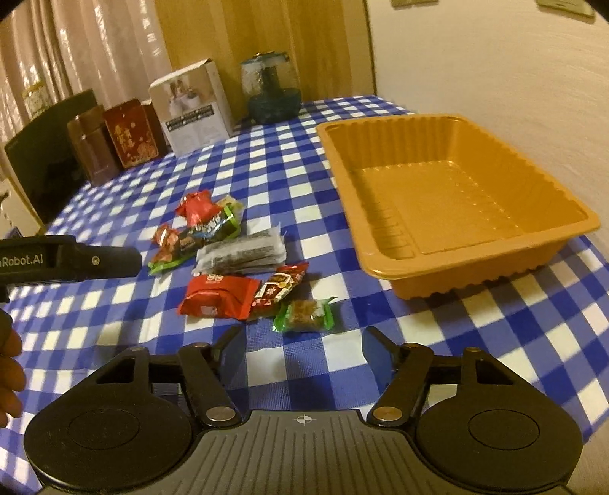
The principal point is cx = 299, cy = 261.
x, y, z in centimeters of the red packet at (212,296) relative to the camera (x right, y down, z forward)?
(-7.2, 2.6, 21.6)

